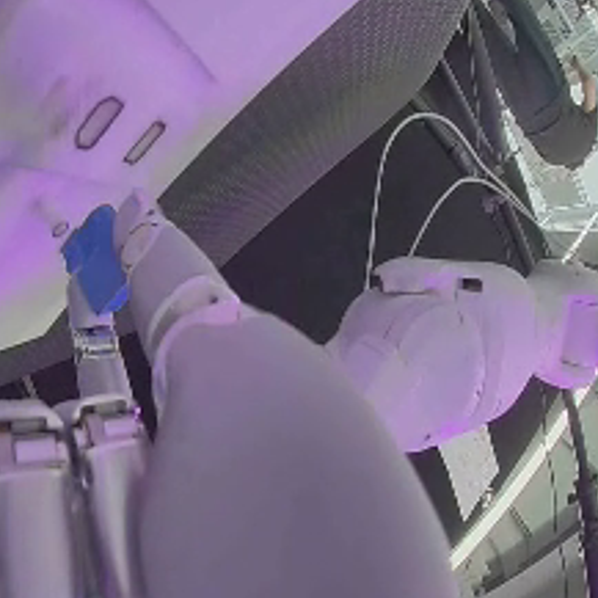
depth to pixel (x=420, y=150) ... 29 inches
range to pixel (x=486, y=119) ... 25 inches
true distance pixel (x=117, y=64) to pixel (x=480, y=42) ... 27 inches
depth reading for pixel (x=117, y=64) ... 5 inches
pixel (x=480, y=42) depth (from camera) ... 23 inches
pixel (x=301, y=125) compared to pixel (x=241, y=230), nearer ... pixel (x=301, y=125)
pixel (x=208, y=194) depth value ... 13 inches
